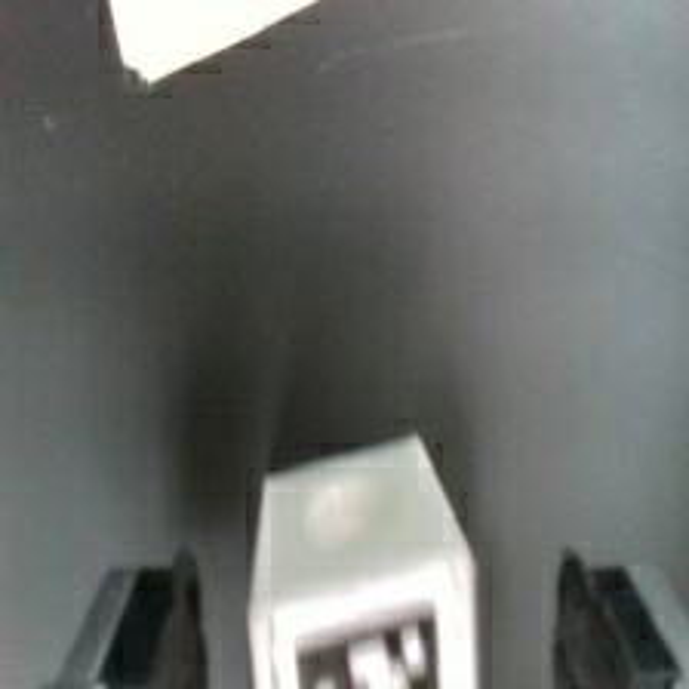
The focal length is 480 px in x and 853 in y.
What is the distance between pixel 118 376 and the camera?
0.090m

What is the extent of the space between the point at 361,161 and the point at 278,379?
0.028 meters

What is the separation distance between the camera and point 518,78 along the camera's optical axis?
90mm

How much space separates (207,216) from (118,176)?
15 mm

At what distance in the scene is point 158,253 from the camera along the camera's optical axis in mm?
88

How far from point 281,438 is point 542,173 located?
0.057 m

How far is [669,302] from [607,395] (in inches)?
0.63

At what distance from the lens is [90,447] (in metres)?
0.091

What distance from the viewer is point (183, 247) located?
8.8 cm

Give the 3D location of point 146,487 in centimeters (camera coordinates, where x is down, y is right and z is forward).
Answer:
(1.6, -3.9, 9.2)

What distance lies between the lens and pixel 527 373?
0.318ft

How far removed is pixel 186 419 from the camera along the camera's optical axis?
0.091 meters

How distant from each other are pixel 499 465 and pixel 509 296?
0.020 meters

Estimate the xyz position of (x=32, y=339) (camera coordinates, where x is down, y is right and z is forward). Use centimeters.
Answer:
(0.0, -5.7, 8.7)

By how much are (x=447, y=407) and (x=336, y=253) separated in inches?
1.11

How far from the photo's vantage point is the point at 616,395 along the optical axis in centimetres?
9.9

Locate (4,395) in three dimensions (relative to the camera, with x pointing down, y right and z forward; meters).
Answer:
(0.006, -0.062, 0.088)

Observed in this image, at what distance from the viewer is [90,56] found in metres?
0.083
